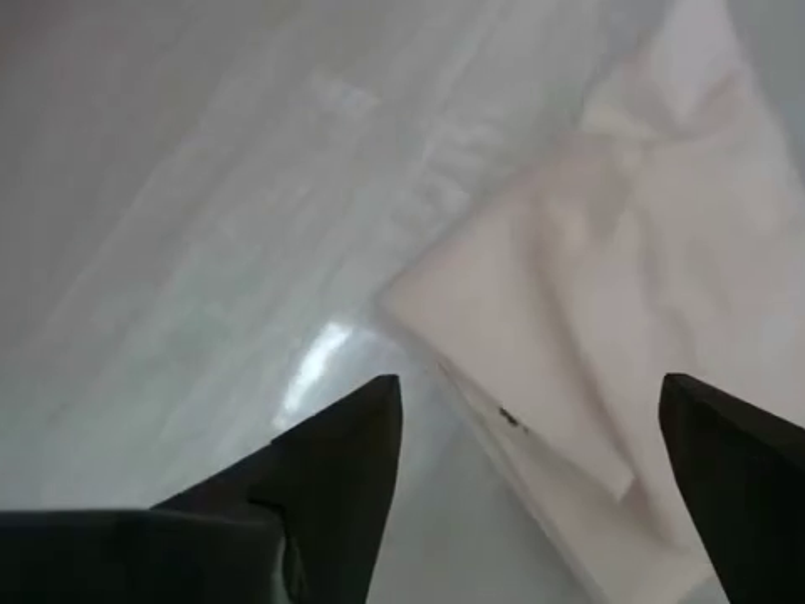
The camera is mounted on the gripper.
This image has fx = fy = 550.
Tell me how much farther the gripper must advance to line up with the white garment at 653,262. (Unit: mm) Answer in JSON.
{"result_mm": 65}

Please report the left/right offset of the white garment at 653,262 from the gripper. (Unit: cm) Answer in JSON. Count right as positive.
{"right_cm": 4.2}

